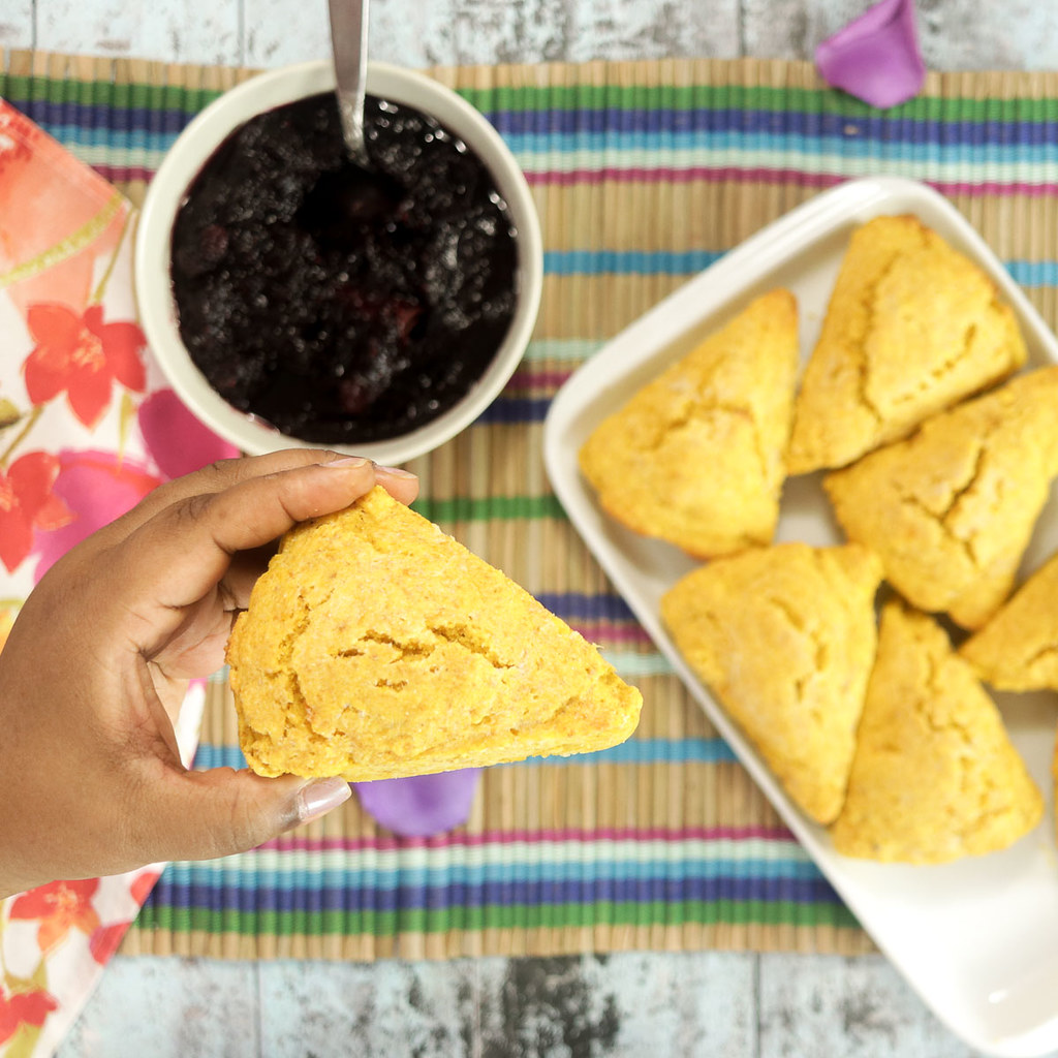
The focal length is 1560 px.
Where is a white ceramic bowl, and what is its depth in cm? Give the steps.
Location: (203, 151)
Opposite edges: (135, 269), (538, 227)
Size in pixels = √((538 − 135)² + (269 − 227)²) = 405 px
Real size ≈ 12.5 cm
Depth = focal length × real size ÷ size in pixels = 1560 × 12.5 ÷ 405 = 48.1 cm
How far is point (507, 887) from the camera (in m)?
0.580
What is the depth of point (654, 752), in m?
0.579
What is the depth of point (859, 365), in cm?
54.3
